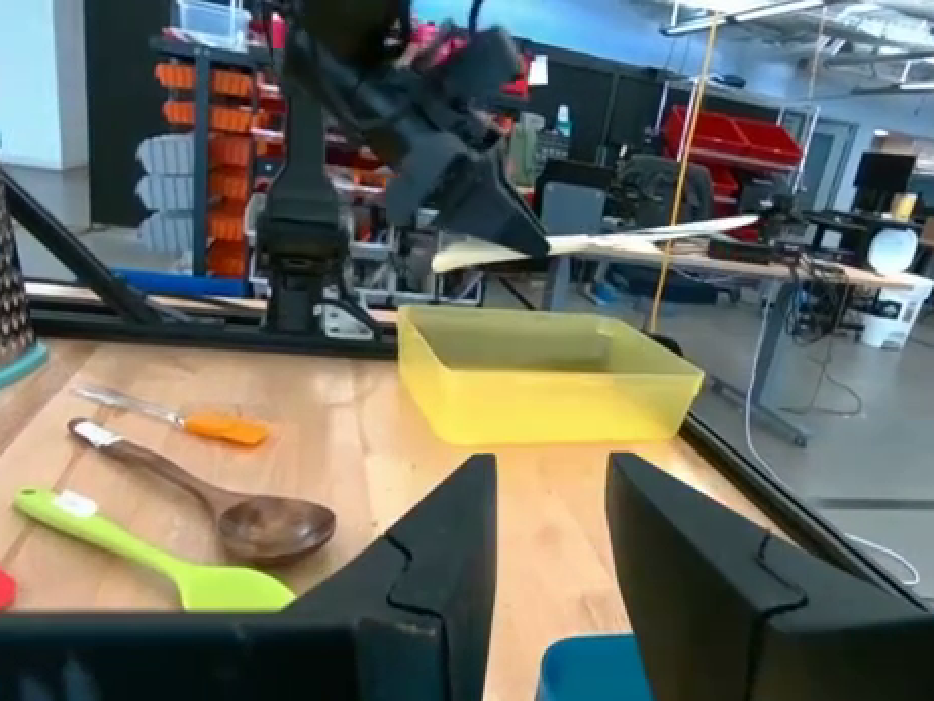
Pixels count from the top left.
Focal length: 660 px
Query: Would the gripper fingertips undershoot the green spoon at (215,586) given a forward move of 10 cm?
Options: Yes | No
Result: Yes
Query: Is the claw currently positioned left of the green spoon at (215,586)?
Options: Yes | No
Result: No
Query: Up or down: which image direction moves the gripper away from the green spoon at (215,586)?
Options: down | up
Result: up
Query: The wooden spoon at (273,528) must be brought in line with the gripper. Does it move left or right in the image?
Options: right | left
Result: right
